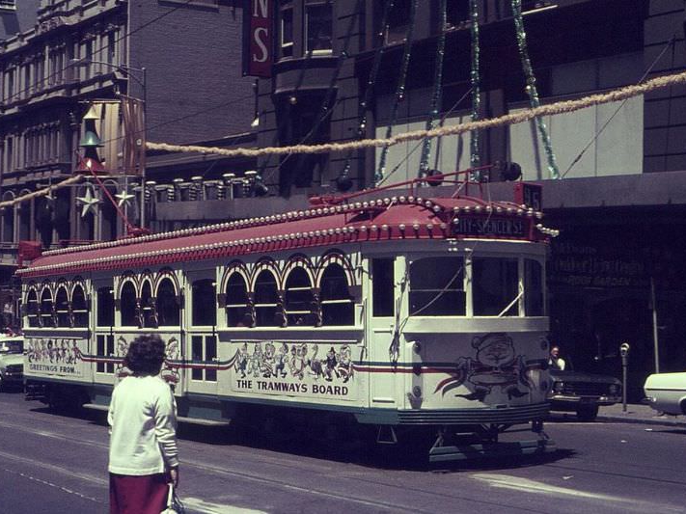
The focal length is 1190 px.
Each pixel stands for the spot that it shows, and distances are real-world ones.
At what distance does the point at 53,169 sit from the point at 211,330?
4284cm

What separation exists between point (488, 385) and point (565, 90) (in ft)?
49.9

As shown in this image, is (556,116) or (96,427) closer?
(96,427)

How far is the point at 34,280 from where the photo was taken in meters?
27.6

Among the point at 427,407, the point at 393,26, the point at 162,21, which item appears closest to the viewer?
the point at 427,407

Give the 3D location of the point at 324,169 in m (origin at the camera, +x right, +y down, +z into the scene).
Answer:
(-0.56, -2.67, 36.09)

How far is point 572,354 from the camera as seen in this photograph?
31.8 metres

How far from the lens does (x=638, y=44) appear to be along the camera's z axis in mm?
27275

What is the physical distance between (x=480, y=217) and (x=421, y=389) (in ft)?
7.89

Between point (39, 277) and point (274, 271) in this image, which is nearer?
point (274, 271)

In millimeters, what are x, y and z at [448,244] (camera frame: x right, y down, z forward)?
(1365, -163, 15432)

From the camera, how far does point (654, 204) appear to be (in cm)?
2394

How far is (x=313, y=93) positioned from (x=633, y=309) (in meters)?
11.9

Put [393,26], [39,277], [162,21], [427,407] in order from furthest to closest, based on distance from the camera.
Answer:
1. [162,21]
2. [393,26]
3. [39,277]
4. [427,407]

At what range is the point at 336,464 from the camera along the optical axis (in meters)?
16.2

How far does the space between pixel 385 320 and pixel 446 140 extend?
56.8ft

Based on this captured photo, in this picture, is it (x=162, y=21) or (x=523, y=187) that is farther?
(x=162, y=21)

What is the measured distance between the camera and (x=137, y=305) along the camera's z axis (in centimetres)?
2205

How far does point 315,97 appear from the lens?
3624 cm

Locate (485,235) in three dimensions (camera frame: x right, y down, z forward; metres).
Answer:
(1.88, -0.28, 15.67)

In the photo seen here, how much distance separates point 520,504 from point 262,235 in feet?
23.3

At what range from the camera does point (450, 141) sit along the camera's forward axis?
3202cm

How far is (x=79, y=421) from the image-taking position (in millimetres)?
24169
